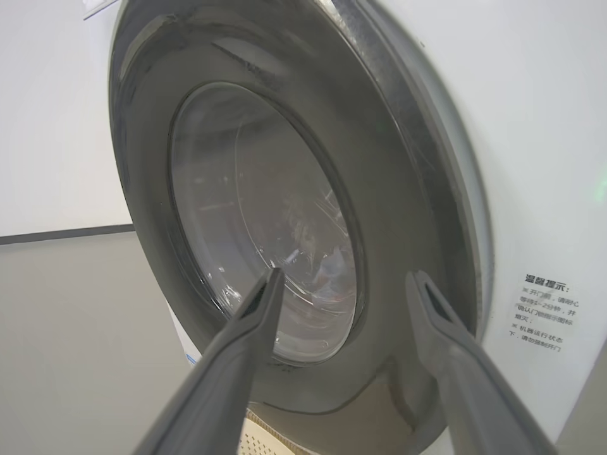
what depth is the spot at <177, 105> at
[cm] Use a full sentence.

In this image, the depth of the spot at <177, 105> is roughly 32.4 centimetres.

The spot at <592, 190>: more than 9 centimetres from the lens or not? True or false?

true

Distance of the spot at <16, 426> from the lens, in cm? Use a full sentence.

Relative to the camera, the spot at <16, 426> sits at a depth of 64.4 centimetres.

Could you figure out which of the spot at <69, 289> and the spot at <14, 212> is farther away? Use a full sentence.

Of the spot at <69, 289> and the spot at <14, 212>, the more remote from the camera is the spot at <14, 212>.

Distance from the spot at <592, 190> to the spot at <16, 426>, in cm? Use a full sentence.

Measured in 3D, the distance from the spot at <16, 426> to the spot at <592, 190> is 97.7 centimetres.

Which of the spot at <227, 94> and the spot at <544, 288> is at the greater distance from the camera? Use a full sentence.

Of the spot at <227, 94> and the spot at <544, 288>, the one with the larger depth is the spot at <227, 94>.

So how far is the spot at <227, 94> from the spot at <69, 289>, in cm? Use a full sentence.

The estimated distance from the spot at <69, 289> to the spot at <227, 94> is 120.2 centimetres.

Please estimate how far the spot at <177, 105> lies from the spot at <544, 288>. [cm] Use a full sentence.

Between the spot at <177, 105> and the spot at <544, 288>, the distance is 34.7 centimetres.

